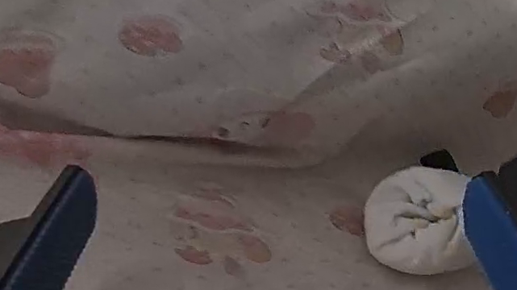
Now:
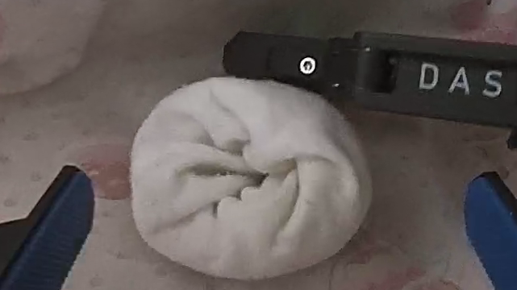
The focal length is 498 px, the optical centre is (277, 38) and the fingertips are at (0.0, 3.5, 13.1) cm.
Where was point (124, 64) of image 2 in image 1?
[356, 160]
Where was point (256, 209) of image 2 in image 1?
[435, 232]
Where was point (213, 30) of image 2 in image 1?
[410, 142]
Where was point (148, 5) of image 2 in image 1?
[386, 126]
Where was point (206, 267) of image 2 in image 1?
[405, 267]
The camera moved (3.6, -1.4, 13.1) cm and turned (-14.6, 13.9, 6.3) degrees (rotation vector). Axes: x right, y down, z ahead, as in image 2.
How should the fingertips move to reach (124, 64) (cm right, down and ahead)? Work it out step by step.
Match in image 1: (356, 160)
Lens distortion: too large to triangulate
Estimated depth ≈ 16.7 cm
Right of the camera ≈ -5.3 cm
Down from the camera ≈ 0.9 cm
Offset = (right, down, depth) - fingertips = (-5.3, 0.9, 16.7) - (0.0, 3.5, 13.1) = (-5.3, -2.6, 3.6) cm
If I closed now, would that point be between the fingertips? no
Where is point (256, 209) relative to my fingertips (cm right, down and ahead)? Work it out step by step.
Match in image 1: (435, 232)
Lens distortion: too large to triangulate
Estimated depth ≈ 12.3 cm
Right of the camera ≈ -0.5 cm
Down from the camera ≈ 4.4 cm
Offset = (right, down, depth) - fingertips = (-0.5, 4.4, 12.3) - (0.0, 3.5, 13.1) = (-0.5, 0.9, -0.8) cm
If I closed now, would that point be between the fingertips? yes
